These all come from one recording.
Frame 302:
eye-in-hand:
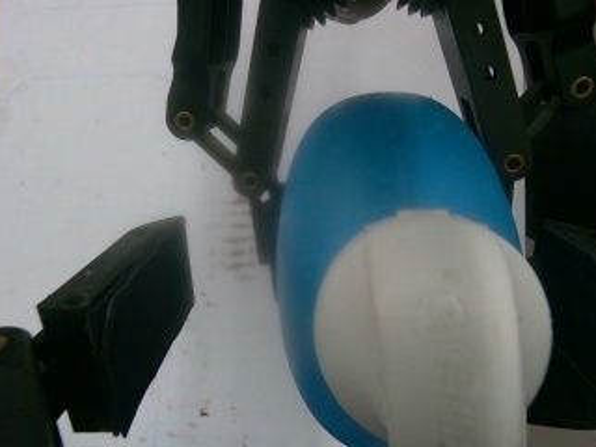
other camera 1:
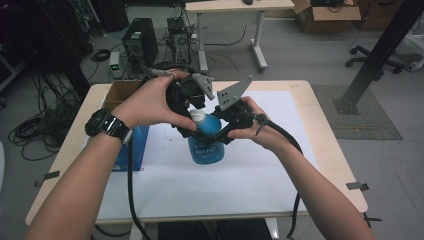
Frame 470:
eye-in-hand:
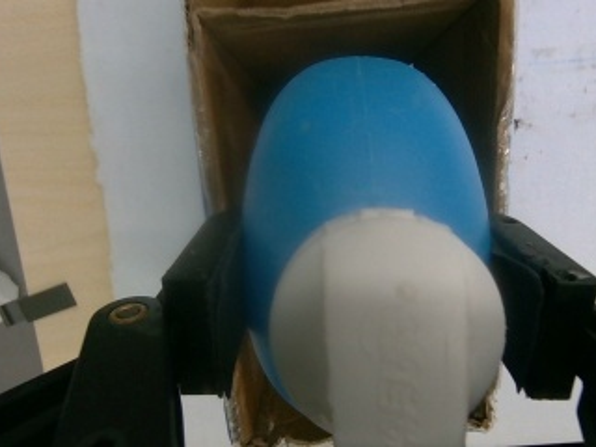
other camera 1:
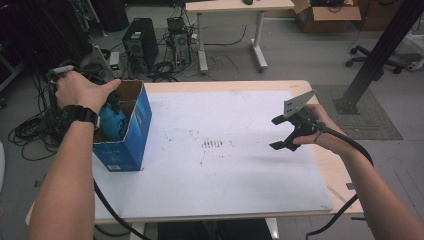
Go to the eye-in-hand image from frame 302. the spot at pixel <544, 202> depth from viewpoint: 45 cm
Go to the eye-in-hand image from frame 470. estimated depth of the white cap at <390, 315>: 5 cm
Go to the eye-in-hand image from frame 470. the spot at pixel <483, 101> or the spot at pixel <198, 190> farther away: the spot at pixel <198, 190>
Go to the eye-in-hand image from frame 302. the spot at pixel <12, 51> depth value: 41 cm
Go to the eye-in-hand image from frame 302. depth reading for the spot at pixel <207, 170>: 37 cm
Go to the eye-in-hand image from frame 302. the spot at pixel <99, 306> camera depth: 7 cm
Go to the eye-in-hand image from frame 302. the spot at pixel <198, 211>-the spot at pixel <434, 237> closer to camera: the spot at pixel <434, 237>
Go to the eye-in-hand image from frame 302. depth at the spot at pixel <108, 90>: 39 cm
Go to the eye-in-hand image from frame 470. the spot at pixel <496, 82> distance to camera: 12 cm
